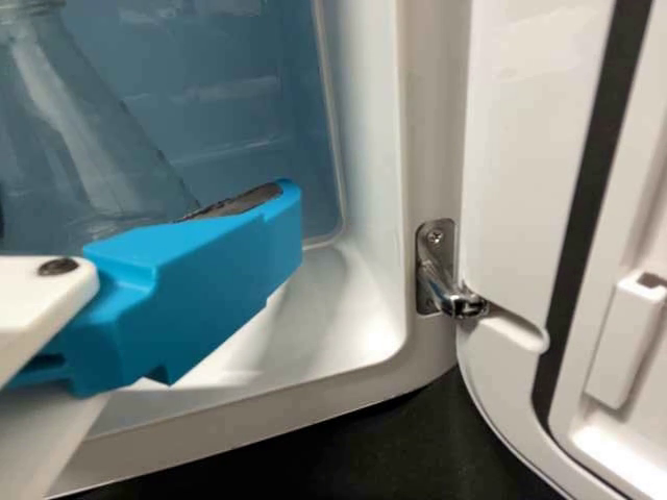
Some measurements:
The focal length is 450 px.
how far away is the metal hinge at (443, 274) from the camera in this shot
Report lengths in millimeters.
133mm.
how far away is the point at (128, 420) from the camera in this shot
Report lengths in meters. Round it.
0.15m from the camera.
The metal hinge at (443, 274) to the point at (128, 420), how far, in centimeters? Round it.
Roughly 11cm in a straight line.
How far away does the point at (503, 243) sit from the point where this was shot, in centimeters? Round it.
I'd estimate 11cm.
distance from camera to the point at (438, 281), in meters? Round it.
Close to 0.13m.
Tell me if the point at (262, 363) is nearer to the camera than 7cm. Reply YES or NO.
NO
